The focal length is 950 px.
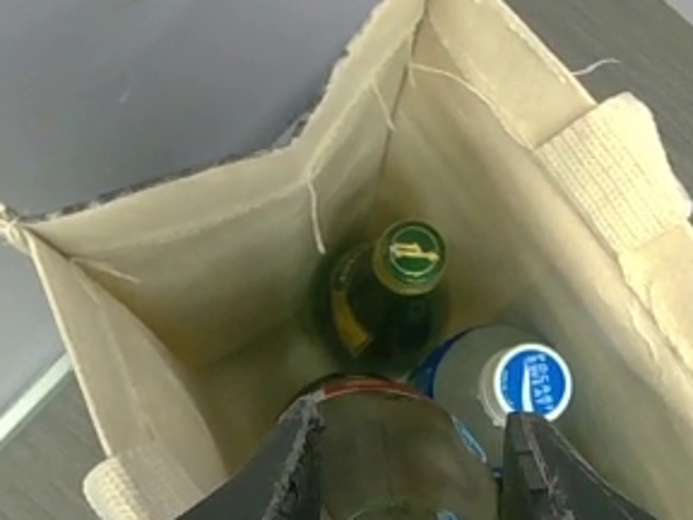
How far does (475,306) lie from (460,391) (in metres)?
0.075

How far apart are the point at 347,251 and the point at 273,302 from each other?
1.95 inches

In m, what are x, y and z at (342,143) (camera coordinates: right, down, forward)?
(-0.001, -0.036, 0.296)

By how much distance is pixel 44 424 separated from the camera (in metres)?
0.520

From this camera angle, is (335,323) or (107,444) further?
(335,323)

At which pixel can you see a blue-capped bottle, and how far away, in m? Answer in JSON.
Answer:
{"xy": [525, 381], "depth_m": 0.332}

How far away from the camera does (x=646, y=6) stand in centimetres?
60.0

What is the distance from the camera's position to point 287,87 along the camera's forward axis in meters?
0.525

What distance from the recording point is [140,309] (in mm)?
300

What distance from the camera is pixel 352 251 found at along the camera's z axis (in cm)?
43.6

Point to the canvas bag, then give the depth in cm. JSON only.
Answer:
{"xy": [684, 328], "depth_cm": 25.8}

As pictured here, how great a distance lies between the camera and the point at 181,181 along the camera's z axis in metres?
0.239

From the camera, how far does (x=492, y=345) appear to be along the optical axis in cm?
35.5

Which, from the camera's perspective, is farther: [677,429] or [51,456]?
[51,456]

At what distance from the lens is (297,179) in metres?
0.266

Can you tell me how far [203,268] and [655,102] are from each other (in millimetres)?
386

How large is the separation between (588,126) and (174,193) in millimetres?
110

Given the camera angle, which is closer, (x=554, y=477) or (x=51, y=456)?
(x=554, y=477)

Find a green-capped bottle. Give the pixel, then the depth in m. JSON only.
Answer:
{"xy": [410, 256], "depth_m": 0.361}

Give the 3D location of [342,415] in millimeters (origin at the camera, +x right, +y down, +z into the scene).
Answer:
(0, 27, 162)
